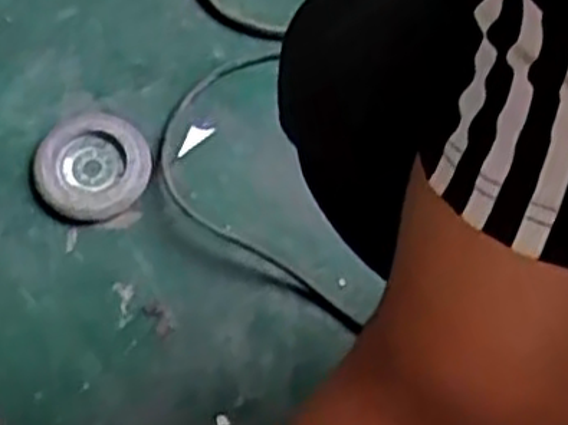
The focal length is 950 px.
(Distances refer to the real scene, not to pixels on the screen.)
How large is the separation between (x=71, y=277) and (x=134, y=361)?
86 mm

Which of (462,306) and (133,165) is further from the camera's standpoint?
(133,165)

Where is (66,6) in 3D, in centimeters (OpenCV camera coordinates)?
(-20.1, -19.1, 86.6)

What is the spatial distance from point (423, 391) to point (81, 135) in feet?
1.69

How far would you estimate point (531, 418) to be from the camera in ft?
1.15

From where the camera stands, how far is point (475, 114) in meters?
0.33

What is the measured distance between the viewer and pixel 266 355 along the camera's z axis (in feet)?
2.47

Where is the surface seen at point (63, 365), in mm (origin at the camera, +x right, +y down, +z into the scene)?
(-171, 118, 743)

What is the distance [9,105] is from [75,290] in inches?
6.90

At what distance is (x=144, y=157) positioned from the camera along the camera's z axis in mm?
791

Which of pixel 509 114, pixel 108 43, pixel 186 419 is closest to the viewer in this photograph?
pixel 509 114

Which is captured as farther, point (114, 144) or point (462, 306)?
point (114, 144)

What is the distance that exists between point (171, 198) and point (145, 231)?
35 mm

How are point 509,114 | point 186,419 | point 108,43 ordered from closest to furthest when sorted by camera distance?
point 509,114 → point 186,419 → point 108,43

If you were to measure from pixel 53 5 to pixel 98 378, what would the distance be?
0.35 metres

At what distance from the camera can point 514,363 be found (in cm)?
34.0

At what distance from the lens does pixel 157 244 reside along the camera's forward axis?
0.78m

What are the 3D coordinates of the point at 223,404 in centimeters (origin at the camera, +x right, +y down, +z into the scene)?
(-4.6, 14.6, 73.8)

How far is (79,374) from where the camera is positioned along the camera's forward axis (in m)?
0.74

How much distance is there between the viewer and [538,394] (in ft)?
1.14

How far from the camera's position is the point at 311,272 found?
772 mm

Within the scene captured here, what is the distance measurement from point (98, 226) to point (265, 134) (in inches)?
6.21

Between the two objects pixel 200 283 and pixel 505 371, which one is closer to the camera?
pixel 505 371
